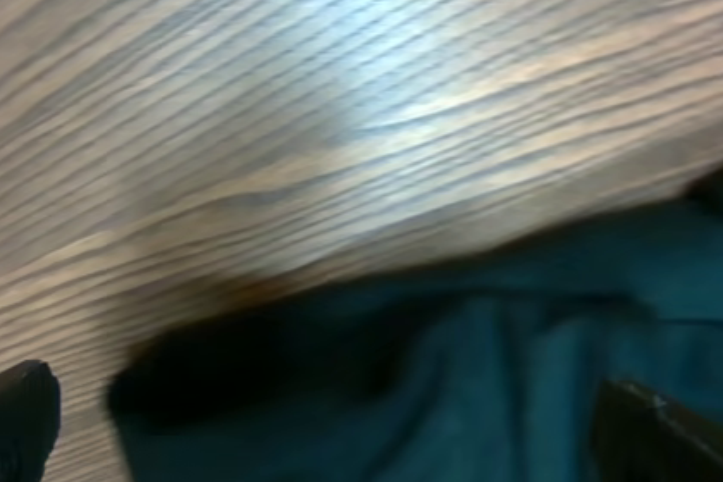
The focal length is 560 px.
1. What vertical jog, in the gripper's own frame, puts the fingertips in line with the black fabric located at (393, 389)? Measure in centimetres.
8.9 centimeters down.
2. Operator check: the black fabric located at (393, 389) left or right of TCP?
Right.
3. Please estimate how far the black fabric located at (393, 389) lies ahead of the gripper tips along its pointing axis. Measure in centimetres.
Around 8.9 centimeters.
